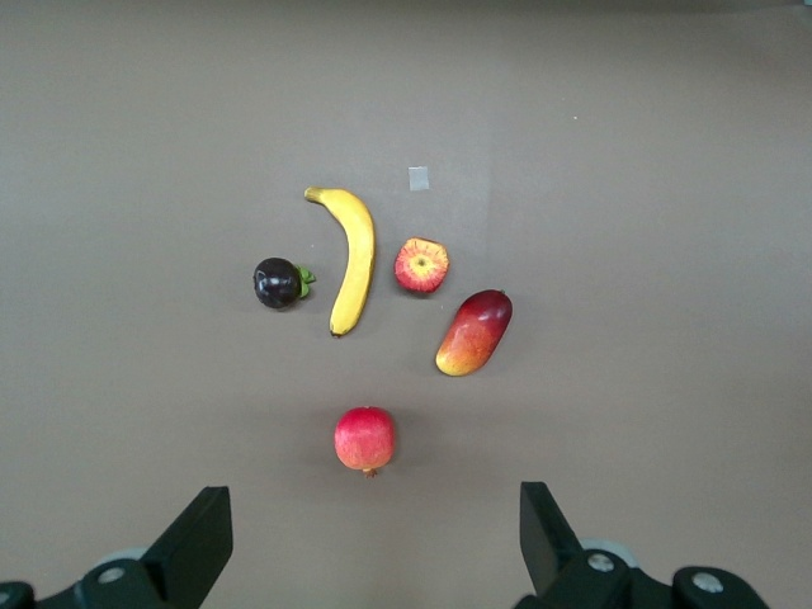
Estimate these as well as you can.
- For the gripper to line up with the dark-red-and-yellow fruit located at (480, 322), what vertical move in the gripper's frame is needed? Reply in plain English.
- Should be 0.9 cm up.
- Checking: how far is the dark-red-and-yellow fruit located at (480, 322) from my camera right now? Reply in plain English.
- 59.0 cm from the camera.
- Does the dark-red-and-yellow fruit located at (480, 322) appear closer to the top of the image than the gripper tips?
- Yes.
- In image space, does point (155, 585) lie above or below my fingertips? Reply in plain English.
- In the image, point (155, 585) is below the fingertips.
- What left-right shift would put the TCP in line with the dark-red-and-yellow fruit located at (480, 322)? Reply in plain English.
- Just about 9.4 cm right.
